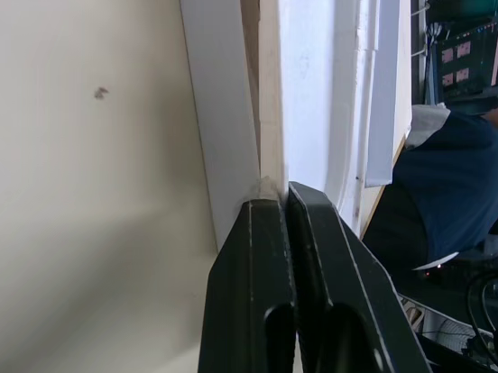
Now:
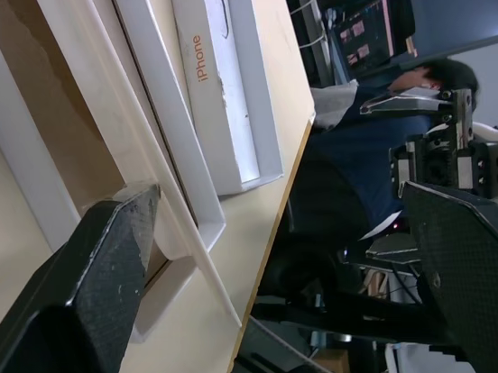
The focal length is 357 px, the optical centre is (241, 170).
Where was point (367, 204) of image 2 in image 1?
[432, 235]
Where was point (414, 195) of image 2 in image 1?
on the gripper
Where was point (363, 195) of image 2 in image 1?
[430, 225]
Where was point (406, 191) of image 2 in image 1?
on the gripper
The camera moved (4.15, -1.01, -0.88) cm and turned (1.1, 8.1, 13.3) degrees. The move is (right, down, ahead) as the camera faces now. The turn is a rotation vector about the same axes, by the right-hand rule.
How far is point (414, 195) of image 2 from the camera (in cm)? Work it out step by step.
Match in image 1: it moves with the camera, so can't triangulate
Depth: about 9.7 cm
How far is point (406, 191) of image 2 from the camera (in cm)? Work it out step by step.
Match in image 1: it moves with the camera, so can't triangulate
Depth: about 10.3 cm
